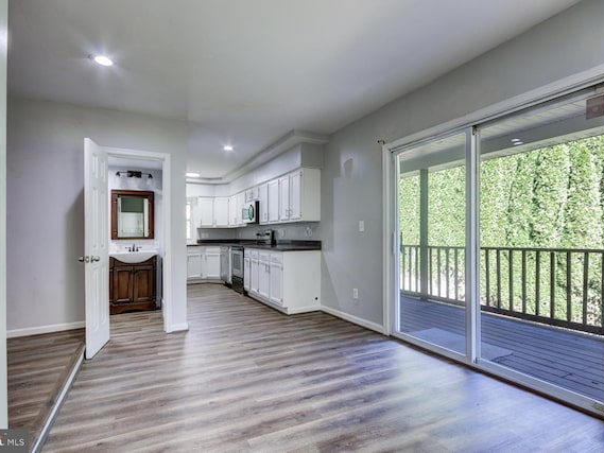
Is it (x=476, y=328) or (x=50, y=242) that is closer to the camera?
(x=476, y=328)

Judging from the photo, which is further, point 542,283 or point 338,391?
point 542,283

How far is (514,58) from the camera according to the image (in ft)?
8.03

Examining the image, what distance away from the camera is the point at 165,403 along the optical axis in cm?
219

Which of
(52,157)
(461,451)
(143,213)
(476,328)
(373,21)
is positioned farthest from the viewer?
(143,213)

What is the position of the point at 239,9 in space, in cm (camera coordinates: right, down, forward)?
(-40, -138, 206)

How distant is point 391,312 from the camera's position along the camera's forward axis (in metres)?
3.64

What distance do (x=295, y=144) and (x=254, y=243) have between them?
3102 mm

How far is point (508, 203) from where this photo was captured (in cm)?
287

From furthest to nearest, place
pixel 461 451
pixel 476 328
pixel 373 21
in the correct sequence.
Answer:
1. pixel 476 328
2. pixel 373 21
3. pixel 461 451

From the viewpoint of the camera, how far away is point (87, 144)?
9.84 feet

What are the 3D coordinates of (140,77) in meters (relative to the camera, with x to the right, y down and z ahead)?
(-1.46, -1.34, 2.91)

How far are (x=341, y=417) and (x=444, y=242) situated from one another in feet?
6.59

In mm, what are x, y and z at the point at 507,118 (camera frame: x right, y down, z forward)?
(1604, -844, 2583)

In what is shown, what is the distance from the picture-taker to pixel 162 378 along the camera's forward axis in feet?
8.46

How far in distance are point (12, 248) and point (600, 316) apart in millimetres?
5328

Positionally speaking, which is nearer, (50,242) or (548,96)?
(548,96)

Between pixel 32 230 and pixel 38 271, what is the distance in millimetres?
429

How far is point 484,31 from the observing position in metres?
2.34

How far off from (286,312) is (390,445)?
294cm

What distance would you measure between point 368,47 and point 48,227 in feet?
11.9

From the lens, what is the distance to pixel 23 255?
3.33 metres

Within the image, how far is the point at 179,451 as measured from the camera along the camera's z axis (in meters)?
1.71
